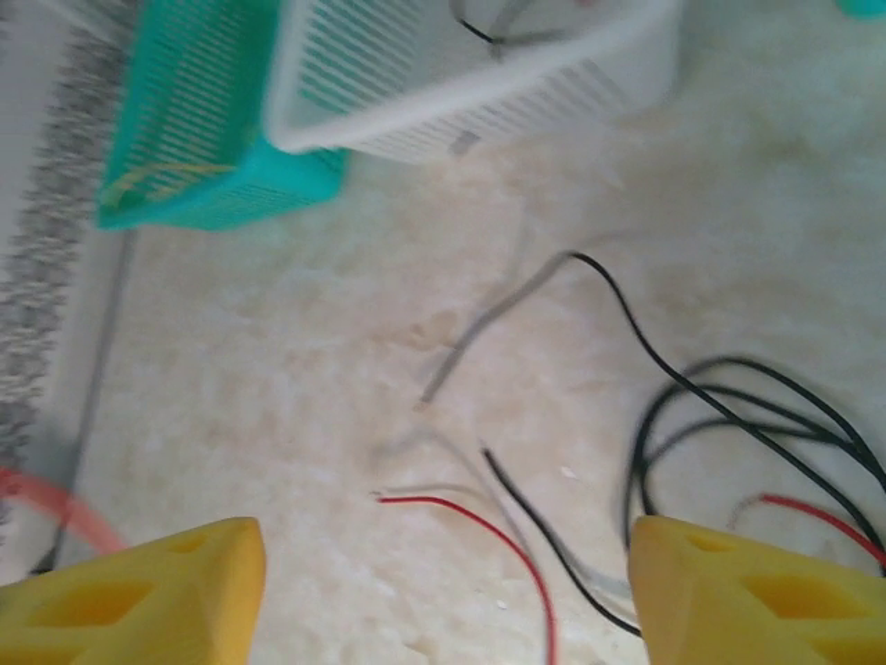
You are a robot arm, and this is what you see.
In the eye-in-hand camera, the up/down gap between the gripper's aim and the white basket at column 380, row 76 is 0.07 m up.
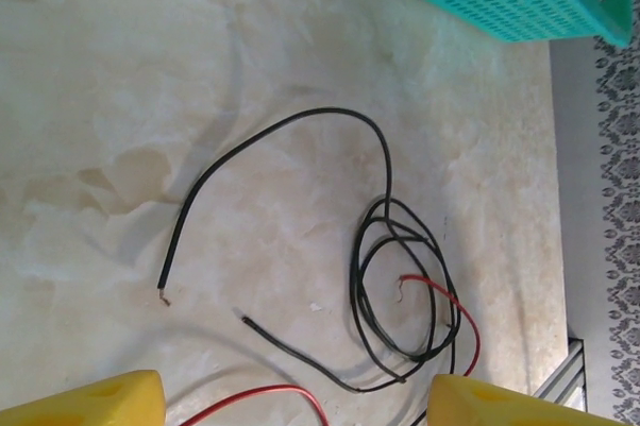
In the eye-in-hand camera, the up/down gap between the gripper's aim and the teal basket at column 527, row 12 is 0.09 m up.
